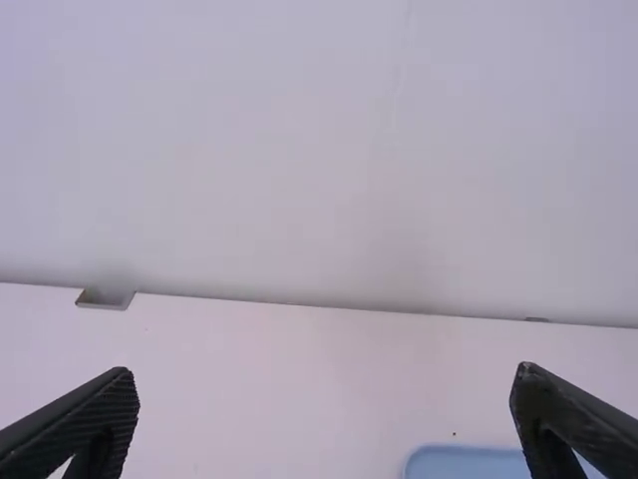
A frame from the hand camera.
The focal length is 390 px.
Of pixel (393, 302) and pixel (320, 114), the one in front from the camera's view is pixel (320, 114).
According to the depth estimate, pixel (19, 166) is 42.5 centimeters from the camera.
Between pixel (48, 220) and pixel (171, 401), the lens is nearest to pixel (171, 401).
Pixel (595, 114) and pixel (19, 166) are 60.9 centimeters apart.
